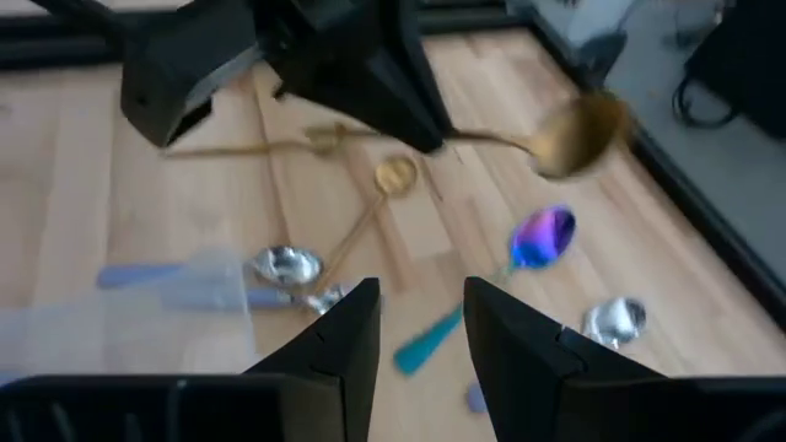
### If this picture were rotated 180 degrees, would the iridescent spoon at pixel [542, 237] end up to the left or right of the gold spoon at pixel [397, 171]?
Left.

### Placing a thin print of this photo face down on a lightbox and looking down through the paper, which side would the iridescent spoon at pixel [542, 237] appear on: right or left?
Left.

